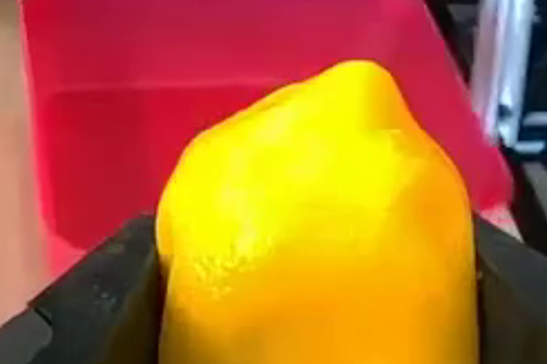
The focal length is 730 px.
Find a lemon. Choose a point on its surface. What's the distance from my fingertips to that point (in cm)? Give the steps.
Where the fingertips would meet: pixel (301, 253), depth ≈ 11.0 cm
Lemon: pixel (311, 217), depth ≈ 8.3 cm
Ahead = object depth − fingertip depth = 8.3 − 11.0 = -2.7 cm
Right of the fingertips ≈ -0.1 cm
Down from the fingertips ≈ -0.9 cm
Straight-line distance = √(ahead² + right² + down²) = √((-2.7)² + (-0.1)² + (-0.9)²) = 2.8 cm
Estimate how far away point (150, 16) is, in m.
0.324
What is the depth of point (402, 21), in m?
0.350
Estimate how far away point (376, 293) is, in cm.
8.1
